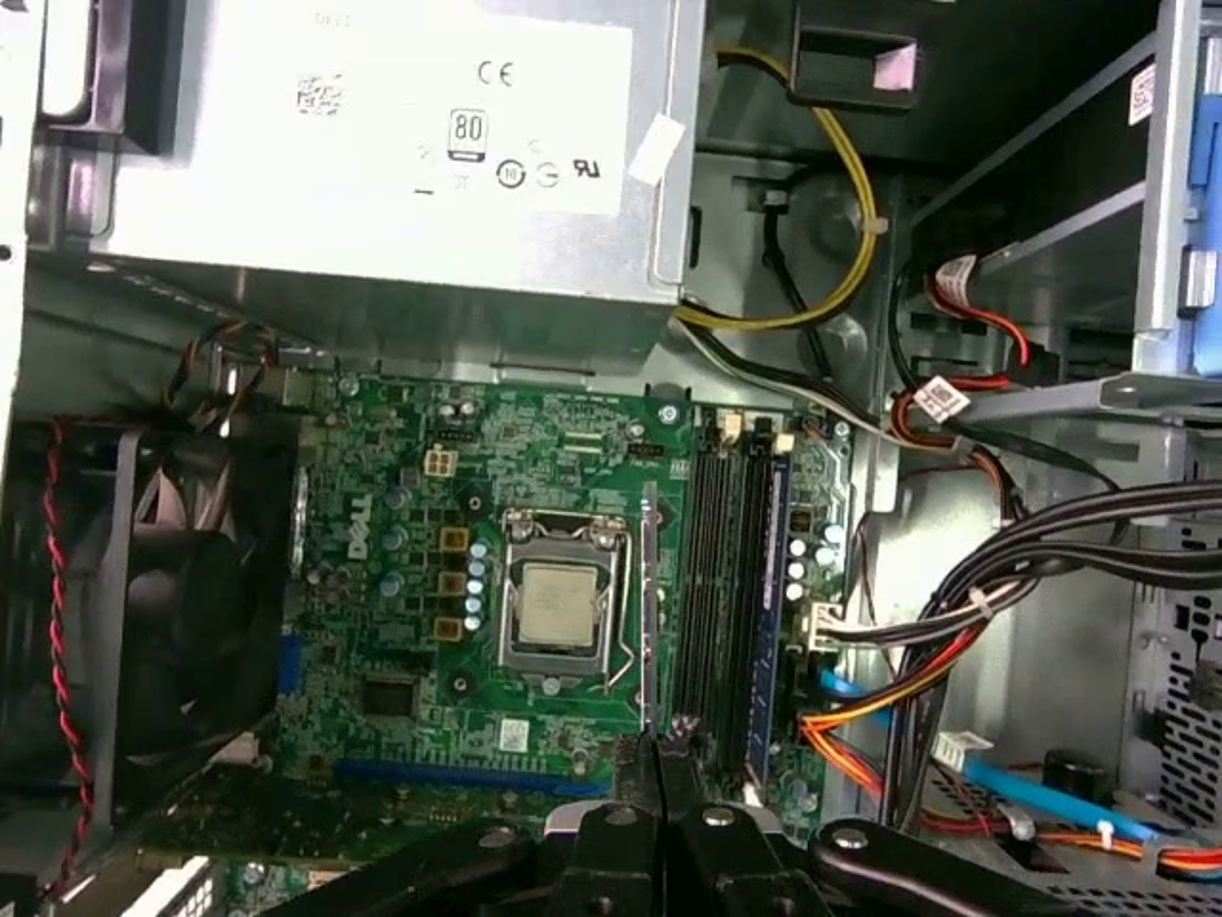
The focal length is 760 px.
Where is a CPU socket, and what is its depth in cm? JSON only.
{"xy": [566, 558], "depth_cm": 30.8}
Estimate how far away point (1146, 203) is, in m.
0.18
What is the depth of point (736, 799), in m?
0.30
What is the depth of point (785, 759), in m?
0.31
